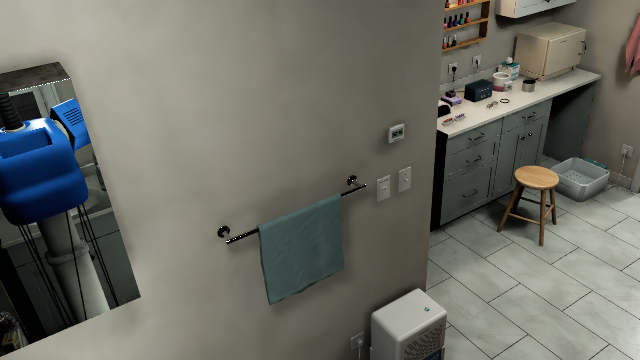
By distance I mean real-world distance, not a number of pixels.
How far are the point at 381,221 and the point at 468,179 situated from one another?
5.235 feet

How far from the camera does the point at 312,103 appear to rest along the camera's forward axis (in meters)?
1.85

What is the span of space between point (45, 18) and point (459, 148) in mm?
2743

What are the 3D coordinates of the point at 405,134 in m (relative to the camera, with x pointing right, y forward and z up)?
(0.361, 2.187, 0.192)

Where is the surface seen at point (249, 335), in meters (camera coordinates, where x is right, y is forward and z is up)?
(-0.297, 2.180, -0.654)

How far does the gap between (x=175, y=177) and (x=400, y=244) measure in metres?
1.22

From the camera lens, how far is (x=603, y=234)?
3725mm

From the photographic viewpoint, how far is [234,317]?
2.09 metres

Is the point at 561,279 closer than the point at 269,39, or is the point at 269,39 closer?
the point at 269,39

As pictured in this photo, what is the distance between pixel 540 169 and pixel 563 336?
1.21 m

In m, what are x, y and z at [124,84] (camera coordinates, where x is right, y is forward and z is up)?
(-0.554, 1.468, 0.271)

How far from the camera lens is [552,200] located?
3.73 m

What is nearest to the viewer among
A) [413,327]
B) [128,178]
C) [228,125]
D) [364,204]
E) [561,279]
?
[128,178]

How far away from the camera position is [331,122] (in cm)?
193.9

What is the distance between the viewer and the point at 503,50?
4.10 m

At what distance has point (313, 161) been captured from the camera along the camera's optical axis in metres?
1.97

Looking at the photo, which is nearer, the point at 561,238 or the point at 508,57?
the point at 561,238

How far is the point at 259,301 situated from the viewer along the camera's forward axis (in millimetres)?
2128

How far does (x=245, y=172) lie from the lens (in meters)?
1.82

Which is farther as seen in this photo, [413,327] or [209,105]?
[413,327]

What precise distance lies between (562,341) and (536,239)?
36.89 inches

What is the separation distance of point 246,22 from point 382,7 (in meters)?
0.53

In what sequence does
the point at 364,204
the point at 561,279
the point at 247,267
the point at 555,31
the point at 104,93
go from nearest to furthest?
the point at 104,93 → the point at 247,267 → the point at 364,204 → the point at 561,279 → the point at 555,31
